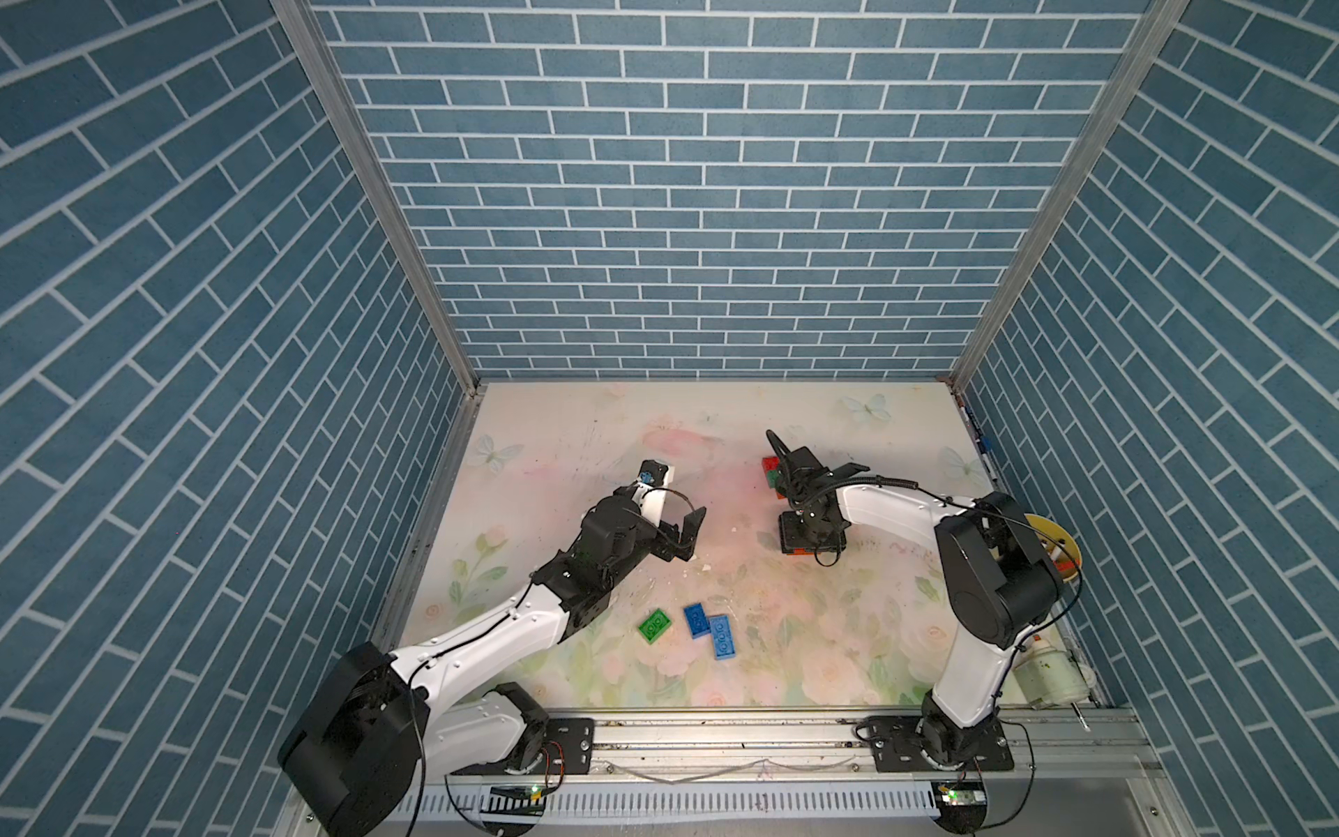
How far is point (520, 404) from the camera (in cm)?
119.6
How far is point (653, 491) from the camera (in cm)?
69.7
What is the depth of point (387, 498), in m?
0.937
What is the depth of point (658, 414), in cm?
116.5
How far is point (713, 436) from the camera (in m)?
1.135
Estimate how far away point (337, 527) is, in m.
0.802
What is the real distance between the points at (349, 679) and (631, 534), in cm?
30.3
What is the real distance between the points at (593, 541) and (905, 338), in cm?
89.7
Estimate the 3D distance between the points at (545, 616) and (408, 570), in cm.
57.3
